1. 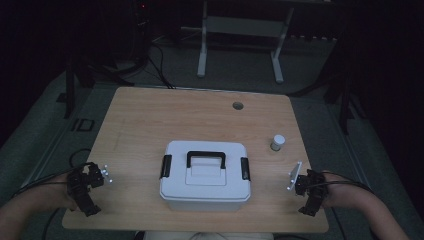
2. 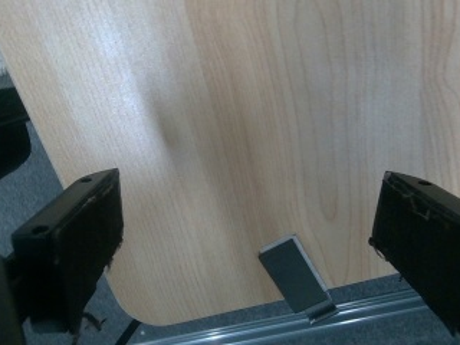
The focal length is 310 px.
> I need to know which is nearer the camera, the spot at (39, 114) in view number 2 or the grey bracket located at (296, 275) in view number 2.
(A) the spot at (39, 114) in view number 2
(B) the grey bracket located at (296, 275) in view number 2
A
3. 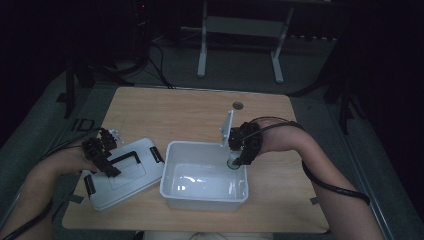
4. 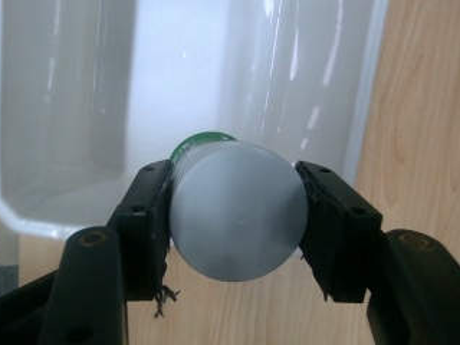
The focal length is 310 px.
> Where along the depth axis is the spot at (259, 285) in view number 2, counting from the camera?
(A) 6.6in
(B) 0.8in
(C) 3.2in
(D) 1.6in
A
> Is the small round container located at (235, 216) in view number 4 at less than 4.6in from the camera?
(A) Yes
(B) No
A
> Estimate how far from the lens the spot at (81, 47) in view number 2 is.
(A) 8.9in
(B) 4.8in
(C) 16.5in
B
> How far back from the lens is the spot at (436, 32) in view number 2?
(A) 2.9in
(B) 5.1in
B
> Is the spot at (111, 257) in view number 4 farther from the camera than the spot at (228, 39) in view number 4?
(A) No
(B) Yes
A
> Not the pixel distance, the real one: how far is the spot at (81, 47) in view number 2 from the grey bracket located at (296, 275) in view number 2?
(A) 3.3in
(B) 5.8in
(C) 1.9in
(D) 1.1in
B
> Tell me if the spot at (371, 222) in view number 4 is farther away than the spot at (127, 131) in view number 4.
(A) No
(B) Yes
A
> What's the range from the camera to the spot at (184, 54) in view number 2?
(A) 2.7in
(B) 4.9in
B
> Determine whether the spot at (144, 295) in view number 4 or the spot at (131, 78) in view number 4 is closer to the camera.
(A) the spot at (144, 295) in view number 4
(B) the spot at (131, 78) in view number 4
A
